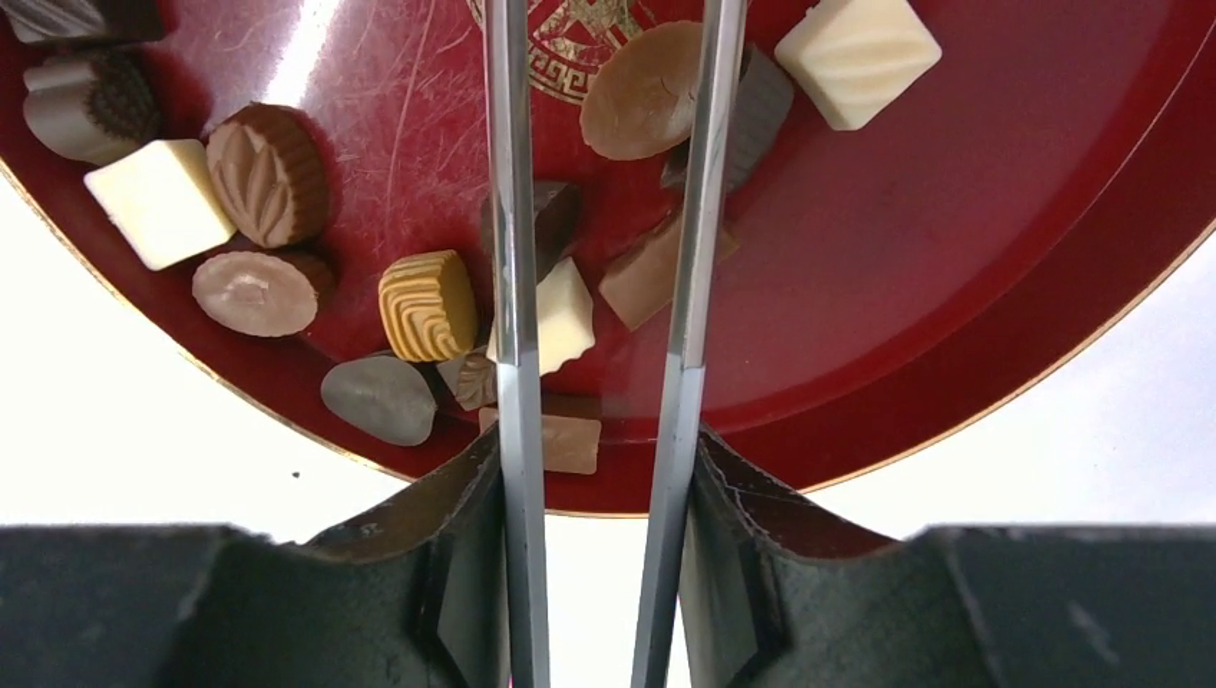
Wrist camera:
> Which direction, right or left, would you tug the white block near 154,194 to get it farther from the middle of the image?
[A] left
[B] right
[A]
> If the white block near 154,194 is the target, which direction of camera turn would correct the aim, left or right?
[A] right
[B] left
[B]
